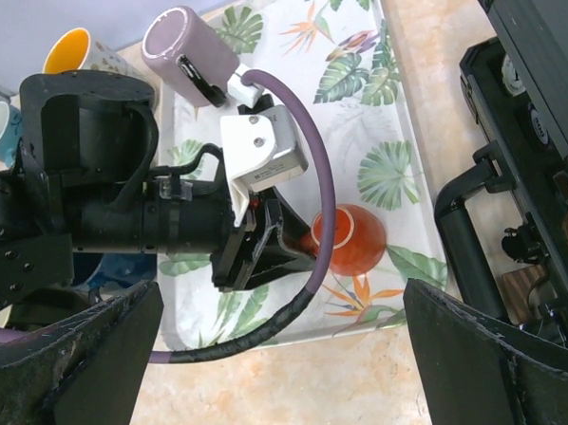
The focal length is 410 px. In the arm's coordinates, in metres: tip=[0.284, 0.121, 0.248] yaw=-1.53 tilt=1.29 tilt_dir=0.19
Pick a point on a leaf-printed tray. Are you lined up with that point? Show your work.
Leaf-printed tray: pixel (316, 40)
Going straight down, the gripper lands at: (412, 348)
Offset right in the image ≈ -0.068 m
Offset up in the image ≈ 0.352 m
Image right, in the arm's axes = (cos(yaw), sin(yaw)) = (cos(-1.53), sin(-1.53)) = (0.041, -0.999)
Image up, in the arm's axes = (-sin(yaw), cos(yaw)) = (0.999, 0.041)
Move = offset right * image right + offset up * image up = -0.068 * (0.041, -0.999) + 0.352 * (0.999, 0.041) = (0.349, 0.082) m
Goal = tip + move = (0.284, 0.121) + (0.349, 0.082) = (0.633, 0.203) m
Distance to move = sqrt(0.349^2 + 0.082^2) = 0.359 m
Lined up (within 0.02 m)? 0.359 >= 0.02, so no
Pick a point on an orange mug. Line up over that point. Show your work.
Orange mug: pixel (361, 239)
Going straight down, the gripper lands at: (412, 348)
Offset right in the image ≈ -0.024 m
Offset up in the image ≈ 0.087 m
Image right, in the arm's axes = (cos(yaw), sin(yaw)) = (cos(-1.53), sin(-1.53)) = (0.041, -0.999)
Image up, in the arm's axes = (-sin(yaw), cos(yaw)) = (0.999, 0.041)
Move = offset right * image right + offset up * image up = -0.024 * (0.041, -0.999) + 0.087 * (0.999, 0.041) = (0.086, 0.028) m
Goal = tip + move = (0.284, 0.121) + (0.086, 0.028) = (0.370, 0.149) m
Distance to move = sqrt(0.086^2 + 0.028^2) = 0.090 m
Lined up to begin with (within 0.02 m)? 0.090 >= 0.02, so no
